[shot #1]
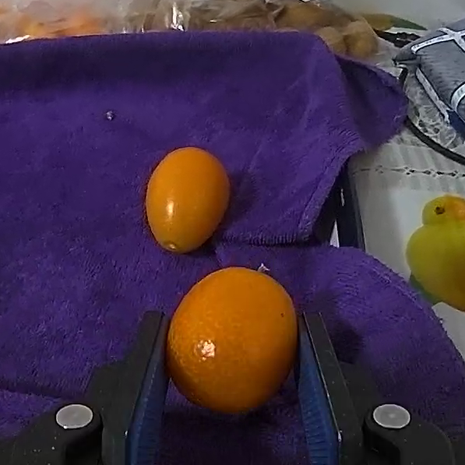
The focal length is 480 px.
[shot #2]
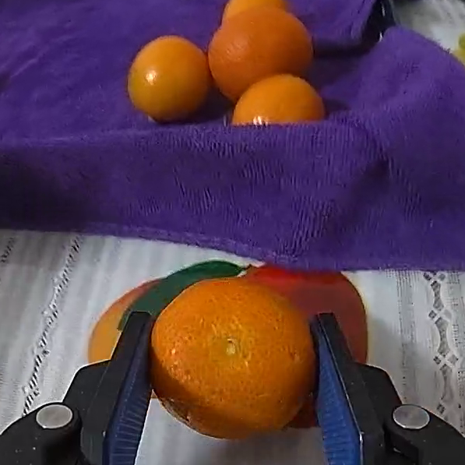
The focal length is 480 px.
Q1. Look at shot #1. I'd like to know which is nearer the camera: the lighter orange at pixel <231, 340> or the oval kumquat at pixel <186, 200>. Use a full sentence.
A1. Between the lighter orange at pixel <231, 340> and the oval kumquat at pixel <186, 200>, the one closer to the camera is the lighter orange.

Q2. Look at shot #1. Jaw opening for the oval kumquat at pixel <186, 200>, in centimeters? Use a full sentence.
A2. Side to side, the width of the oval kumquat at pixel <186, 200> is about 3.1 cm.

